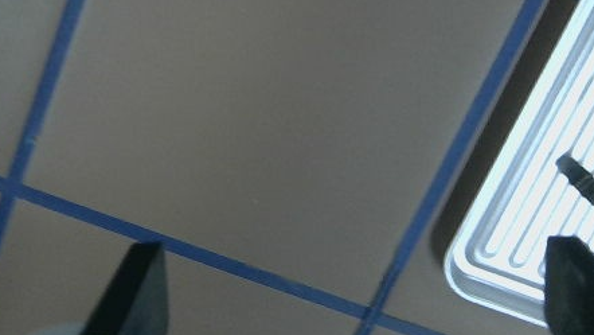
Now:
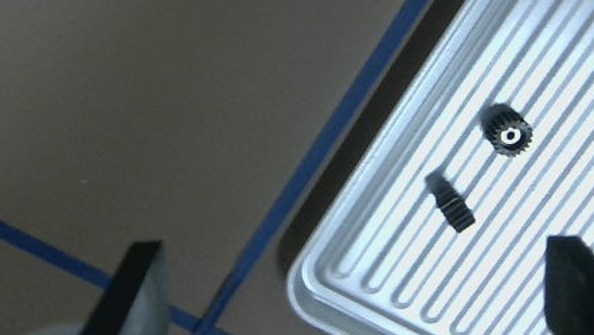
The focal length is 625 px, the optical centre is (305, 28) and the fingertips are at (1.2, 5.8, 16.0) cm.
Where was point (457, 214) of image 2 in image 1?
[591, 190]
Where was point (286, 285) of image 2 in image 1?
[443, 270]
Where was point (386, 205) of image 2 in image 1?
[523, 188]
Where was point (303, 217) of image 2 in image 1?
[450, 208]
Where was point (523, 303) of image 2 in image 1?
out of view
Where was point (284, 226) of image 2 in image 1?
[434, 218]
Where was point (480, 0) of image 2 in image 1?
out of view
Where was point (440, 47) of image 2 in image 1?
[558, 45]
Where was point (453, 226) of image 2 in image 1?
[588, 200]
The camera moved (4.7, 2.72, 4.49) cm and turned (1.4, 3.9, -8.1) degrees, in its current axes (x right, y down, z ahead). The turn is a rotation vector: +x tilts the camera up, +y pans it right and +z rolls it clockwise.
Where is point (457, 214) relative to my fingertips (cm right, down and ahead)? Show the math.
In image 1: (591, 190)
Lens distortion: small
With the camera's turn undone = (591, 190) rotated by (-1.4, -3.9, 8.1) degrees = (517, 237)
Disparity in x = 517 - 457 = 60 px
Pixels from centre = 517 - 305 = 212 px
Depth = (focal length * move right - pixels from centre * move ahead) / disparity = (625 * 4.7 - 212 * 4.49) / 60 = (2937.5 - 951.88) / 60 = 1985.62 / 60 = 33.1 cm
Right of the camera = (x - centre x) * depth / focal length = (457 - 305) * 33.1 / 625 = 8.0 cm
Down from the camera = (y - centre y) * depth / focal length = (214 - 28) * 33.1 / 625 = 9.9 cm
Offset = (right, down, depth) - fingertips = (8.0, 9.9, 33.1) - (1.2, 5.8, 16.0) = (6.8, 4.1, 17.1) cm
Between the fingers? no
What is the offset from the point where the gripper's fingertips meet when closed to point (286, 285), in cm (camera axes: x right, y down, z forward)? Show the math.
In image 1: (443, 270)
Lens distortion: small
With the camera's turn undone = (443, 270) rotated by (-1.4, -3.9, 8.1) degrees = (364, 299)
Disparity in x = 364 - 286 = 78 px
Pixels from centre = 364 - 305 = 59 px
Depth = (focal length * move right - pixels from centre * move ahead) / disparity = (625 * 4.7 - 59 * 4.49) / 78 = (2937.5 - 264.91) / 78 = 2672.59 / 78 = 34.3 cm
Right of the camera = (x - centre x) * depth / focal length = (286 - 305) * 34.3 / 625 = -1.0 cm
Down from the camera = (y - centre y) * depth / focal length = (285 - 28) * 34.3 / 625 = 14.1 cm
Offset = (right, down, depth) - fingertips = (-1.0, 14.1, 34.3) - (1.2, 5.8, 16.0) = (-2.2, 8.3, 18.3) cm
Between the fingers? no
